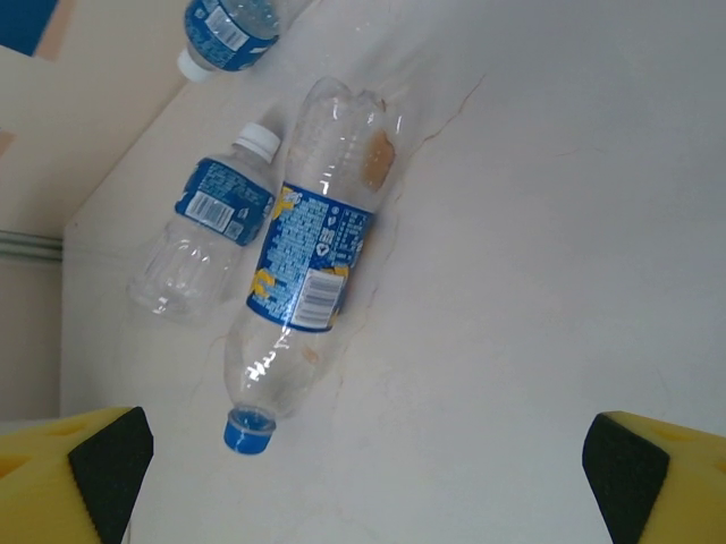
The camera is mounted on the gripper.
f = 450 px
<question>Would you say the long bottle at pixel (309, 266) is behind the spot at pixel (182, 178), depth-wise, from the camera's view?</question>
<answer>No.</answer>
<question>Determine whether the spot at pixel (499, 511) or the spot at pixel (86, 90) is closer to the camera.</question>
<answer>The spot at pixel (499, 511).</answer>
<question>What's the spatial distance between the long bottle at pixel (309, 266) and the spot at pixel (499, 511) in inches?</question>
<answer>6.1 inches.</answer>
<question>Distance from the spot at pixel (709, 324) to the spot at pixel (504, 314) in inches?</question>
<answer>3.2 inches.</answer>
<question>What's the camera's distance to the spot at pixel (118, 181) in inches?</question>
<answer>22.9 inches.</answer>
<question>Give the depth of the spot at pixel (531, 419) relative to the camera. In inches, please.</question>
<answer>8.1 inches.</answer>
<question>Which is at less depth: the spot at pixel (709, 324) or the spot at pixel (504, 314)?</question>
<answer>The spot at pixel (709, 324).</answer>
